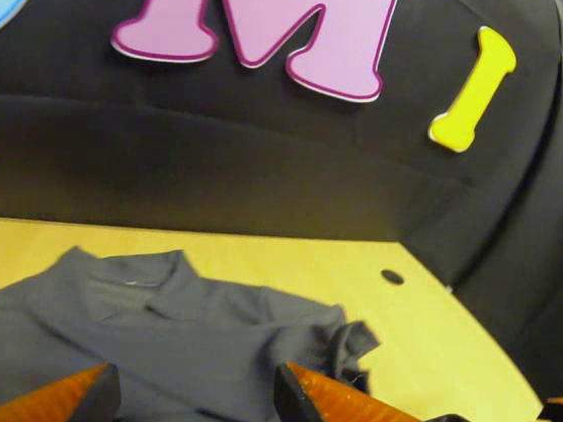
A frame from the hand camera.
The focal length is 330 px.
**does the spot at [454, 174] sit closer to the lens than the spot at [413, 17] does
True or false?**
false

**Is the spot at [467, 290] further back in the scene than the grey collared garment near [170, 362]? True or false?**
true

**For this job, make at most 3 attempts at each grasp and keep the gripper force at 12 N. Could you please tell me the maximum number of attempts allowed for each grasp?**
3 attempts

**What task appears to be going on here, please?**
Apparently folding or handling clothing

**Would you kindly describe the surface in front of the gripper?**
It is a light yellow, wood-like tabletop with a black cloth backdrop behind it.

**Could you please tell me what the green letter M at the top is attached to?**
The letter M is actually pink or purple rather than green, and it is on a black backdrop.

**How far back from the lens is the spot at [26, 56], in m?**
0.246 m, roughly.

